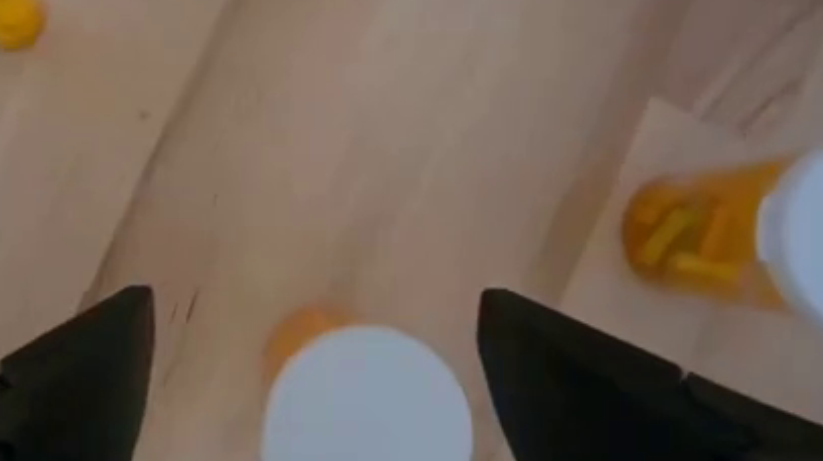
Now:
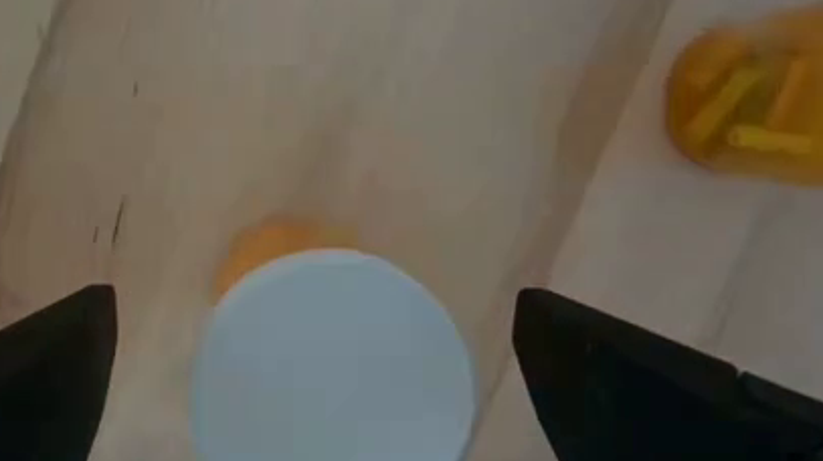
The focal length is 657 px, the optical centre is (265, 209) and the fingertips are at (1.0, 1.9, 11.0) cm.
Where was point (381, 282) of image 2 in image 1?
[403, 346]
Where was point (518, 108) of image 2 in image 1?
[507, 231]
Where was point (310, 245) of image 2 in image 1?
[346, 324]
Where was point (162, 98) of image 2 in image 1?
[235, 206]
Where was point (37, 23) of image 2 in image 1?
[145, 146]
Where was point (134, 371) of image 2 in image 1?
[195, 424]
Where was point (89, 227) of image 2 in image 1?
[170, 304]
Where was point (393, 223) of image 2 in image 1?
[406, 314]
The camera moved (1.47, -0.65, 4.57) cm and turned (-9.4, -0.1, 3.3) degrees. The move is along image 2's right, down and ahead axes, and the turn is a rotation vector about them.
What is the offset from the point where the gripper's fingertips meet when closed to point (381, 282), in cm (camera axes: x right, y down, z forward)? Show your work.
In image 1: (403, 346)
Lens distortion: small
Corrected for the turn = (403, 346) rotated by (9.4, 0.1, -3.3) degrees = (406, 228)
Shift in y = 228 - 282 = -54 px
Pixels from centre = 228 - 209 = 19 px
Depth = (focal length * move down - pixels from centre * move ahead) / shift = (657 * (-0.65) - 19 * 4.57) / (-54) = (-427.05 - 86.83) / (-54) = -513.88 / (-54) = 9.5 cm
Right of the camera = (x - centre x) * depth / focal length = (381 - 265) * 9.5 / 657 = 1.7 cm
Down from the camera = (y - centre y) * depth / focal length = (282 - 209) * 9.5 / 657 = 1.1 cm
From the fingertips = (right, down, depth) - fingertips = (1.7, 1.1, 9.5) - (1.0, 1.9, 11.0) = (0.7, -0.8, -1.5) cm
If I closed now, would that point be between the fingertips? maybe
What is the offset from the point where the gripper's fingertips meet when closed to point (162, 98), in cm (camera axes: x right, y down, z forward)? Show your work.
In image 1: (235, 206)
Lens distortion: small
Corrected for the turn = (235, 206) rotated by (9.4, 0.1, -3.3) degrees = (232, 99)
Shift in x = 232 - 162 = 70 px
Pixels from centre = 232 - 265 = -33 px
Depth = (focal length * move right - pixels from centre * move ahead) / shift = (657 * 1.47 - (-33) * 4.57) / 70 = (965.79 - (-150.81)) / 70 = 1116.6 / 70 = 16.0 cm
Right of the camera = (x - centre x) * depth / focal length = (162 - 265) * 16.0 / 657 = -2.5 cm
Down from the camera = (y - centre y) * depth / focal length = (98 - 209) * 16.0 / 657 = -2.7 cm
From the fingertips = (right, down, depth) - fingertips = (-2.5, -2.7, 16.0) - (1.0, 1.9, 11.0) = (-3.5, -4.6, 5.0) cm
If I closed now, would that point be between the fingertips? no
